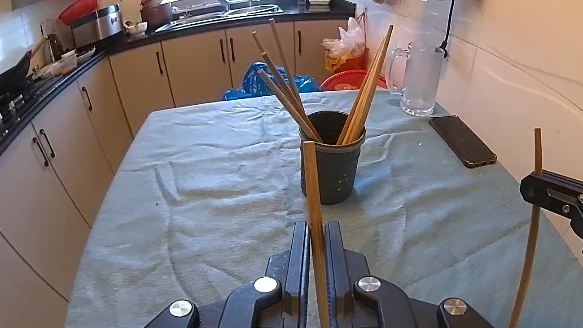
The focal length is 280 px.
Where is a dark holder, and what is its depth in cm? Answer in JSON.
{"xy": [335, 161], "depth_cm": 32.5}
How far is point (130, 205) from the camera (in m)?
0.348
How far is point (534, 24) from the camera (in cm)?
39.6
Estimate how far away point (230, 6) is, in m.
1.608
